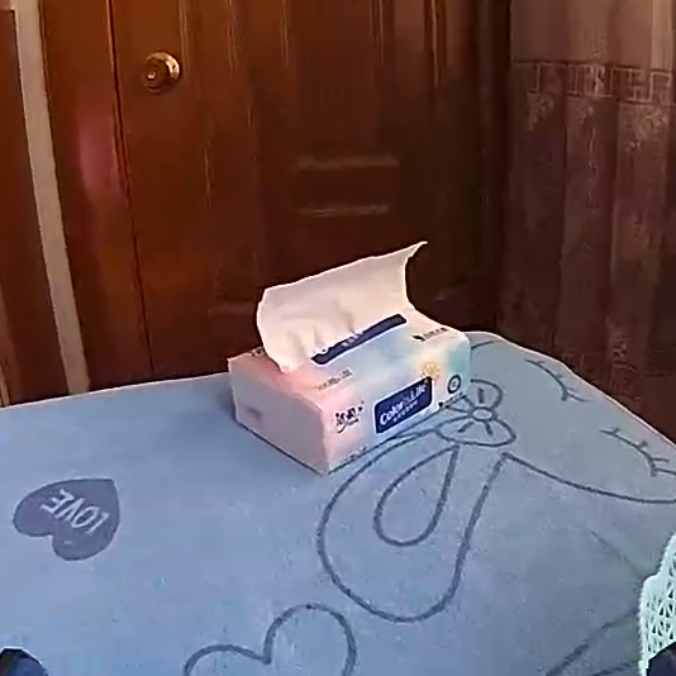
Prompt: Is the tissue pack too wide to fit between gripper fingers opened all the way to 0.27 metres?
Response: No

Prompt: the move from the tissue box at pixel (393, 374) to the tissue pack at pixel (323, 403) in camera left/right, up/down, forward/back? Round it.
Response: 0.04 metres to the left, 0.02 metres down, 0.03 metres back

